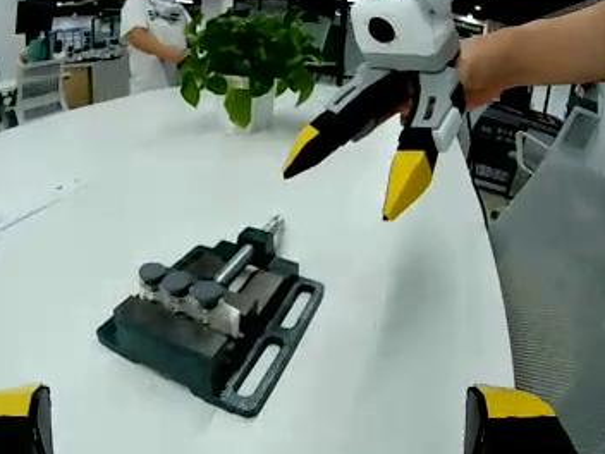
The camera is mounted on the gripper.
The camera is separated from the surface at column 52, row 100 by 97.0 inches.
Looking at the surface at column 408, row 387 and the surface at column 365, row 315, the one further back is the surface at column 365, row 315.
The surface at column 464, row 238 is farther from the camera than the surface at column 160, row 353 by 10.5 inches.
The surface at column 162, row 119 has a depth from the camera of 35.8 inches.
